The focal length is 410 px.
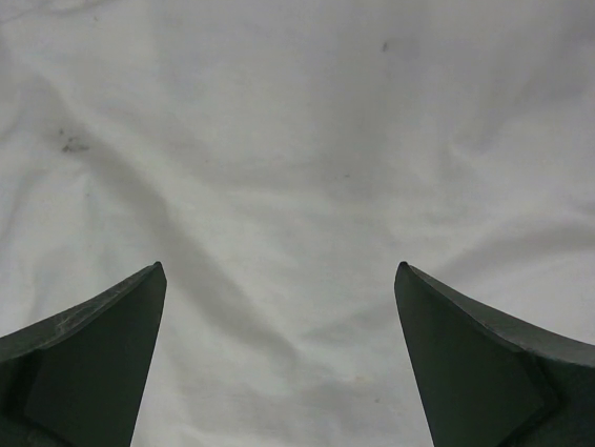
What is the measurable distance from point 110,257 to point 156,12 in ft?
0.552

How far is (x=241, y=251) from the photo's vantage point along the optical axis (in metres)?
0.277

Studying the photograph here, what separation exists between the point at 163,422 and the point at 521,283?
0.956 ft

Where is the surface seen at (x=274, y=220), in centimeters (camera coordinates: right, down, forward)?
(-1.5, -0.2, 26.7)

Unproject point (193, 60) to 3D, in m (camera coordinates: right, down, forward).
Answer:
(-0.062, -0.098, 0.243)

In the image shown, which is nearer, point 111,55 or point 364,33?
point 364,33

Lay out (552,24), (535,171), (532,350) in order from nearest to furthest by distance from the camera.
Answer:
1. (532,350)
2. (552,24)
3. (535,171)

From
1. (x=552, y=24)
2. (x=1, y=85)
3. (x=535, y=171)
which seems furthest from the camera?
(x=1, y=85)

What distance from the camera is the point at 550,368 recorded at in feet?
0.214

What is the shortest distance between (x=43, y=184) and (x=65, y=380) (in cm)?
24.9

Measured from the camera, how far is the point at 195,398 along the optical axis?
0.323m

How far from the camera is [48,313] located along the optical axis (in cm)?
31.8

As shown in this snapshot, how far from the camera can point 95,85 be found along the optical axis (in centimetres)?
25.6

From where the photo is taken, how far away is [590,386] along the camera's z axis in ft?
0.187

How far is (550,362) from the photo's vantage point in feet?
0.217

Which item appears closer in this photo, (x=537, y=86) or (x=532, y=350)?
(x=532, y=350)

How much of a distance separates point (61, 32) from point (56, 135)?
6.6cm

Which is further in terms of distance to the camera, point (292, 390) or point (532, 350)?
point (292, 390)

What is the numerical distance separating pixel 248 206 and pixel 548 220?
0.590 feet

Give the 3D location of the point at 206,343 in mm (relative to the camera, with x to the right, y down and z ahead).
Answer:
(-68, 89, 305)

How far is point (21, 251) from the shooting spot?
30.5 centimetres

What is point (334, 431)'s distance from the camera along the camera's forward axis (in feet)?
1.026

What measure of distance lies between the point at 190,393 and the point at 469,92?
290mm
